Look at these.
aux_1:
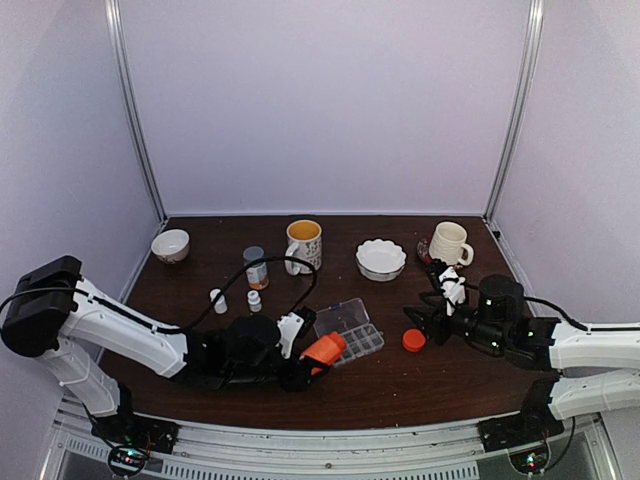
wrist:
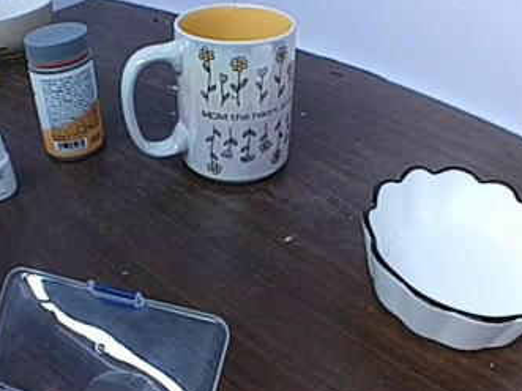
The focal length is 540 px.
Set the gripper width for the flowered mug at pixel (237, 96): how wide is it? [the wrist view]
Around 122 mm.
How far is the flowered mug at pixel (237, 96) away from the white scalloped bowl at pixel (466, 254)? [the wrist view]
Around 190 mm.
